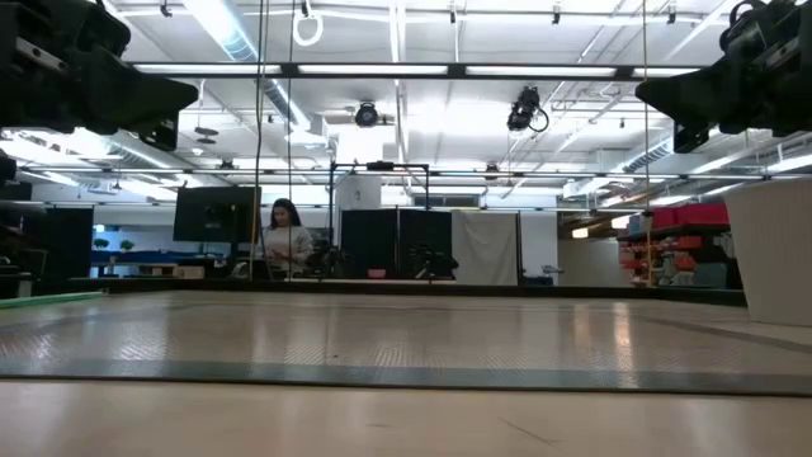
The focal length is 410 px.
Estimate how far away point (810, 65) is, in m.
0.30
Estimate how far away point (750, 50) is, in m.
0.39
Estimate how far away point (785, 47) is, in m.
0.32
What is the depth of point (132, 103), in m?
0.36
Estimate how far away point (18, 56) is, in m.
0.29
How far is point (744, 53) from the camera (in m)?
0.40
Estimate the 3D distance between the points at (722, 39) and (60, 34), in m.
0.63
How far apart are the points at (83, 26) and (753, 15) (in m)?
0.60
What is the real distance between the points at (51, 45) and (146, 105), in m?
0.10
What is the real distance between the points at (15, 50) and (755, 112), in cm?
59.2
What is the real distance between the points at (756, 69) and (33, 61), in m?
0.58
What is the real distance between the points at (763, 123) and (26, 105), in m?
0.66
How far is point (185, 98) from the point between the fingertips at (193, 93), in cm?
1.0
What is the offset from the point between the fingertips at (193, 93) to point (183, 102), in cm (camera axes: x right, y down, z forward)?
-0.8, 0.9, -0.2
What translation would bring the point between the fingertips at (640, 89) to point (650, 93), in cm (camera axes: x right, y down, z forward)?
0.5, 0.7, -0.9
